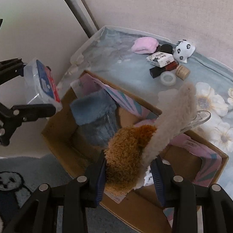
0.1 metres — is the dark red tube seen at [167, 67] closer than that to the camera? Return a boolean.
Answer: false
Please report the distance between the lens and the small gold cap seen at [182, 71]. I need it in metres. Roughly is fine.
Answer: 0.28
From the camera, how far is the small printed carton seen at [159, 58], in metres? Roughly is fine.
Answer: 0.29
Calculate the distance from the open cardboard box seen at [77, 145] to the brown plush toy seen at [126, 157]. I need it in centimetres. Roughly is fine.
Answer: 24
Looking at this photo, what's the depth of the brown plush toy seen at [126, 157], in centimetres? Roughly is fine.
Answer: 10
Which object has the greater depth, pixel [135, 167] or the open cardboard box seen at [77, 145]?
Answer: open cardboard box seen at [77, 145]
